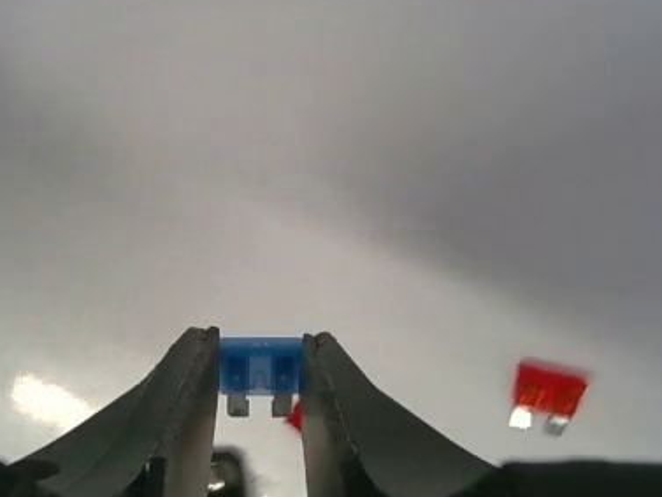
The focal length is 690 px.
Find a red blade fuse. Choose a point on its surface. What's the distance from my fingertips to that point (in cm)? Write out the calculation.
Where the fingertips would meet: pixel (245, 346), depth: about 14.9 cm
Red blade fuse: pixel (550, 390), depth: about 19.8 cm
Ahead = object depth - fingertip depth = 19.8 - 14.9 = 4.9 cm
Right of the fingertips: about 8.6 cm
Down from the fingertips: about 1.9 cm
Straight-line distance = sqrt(ahead^2 + right^2 + down^2) = sqrt(4.9^2 + 8.6^2 + 1.9^2) = 10.1 cm
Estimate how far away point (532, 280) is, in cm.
19.8
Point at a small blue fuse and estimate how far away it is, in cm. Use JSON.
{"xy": [257, 364], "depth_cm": 14.7}
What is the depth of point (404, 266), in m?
0.206
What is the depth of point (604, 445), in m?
0.198
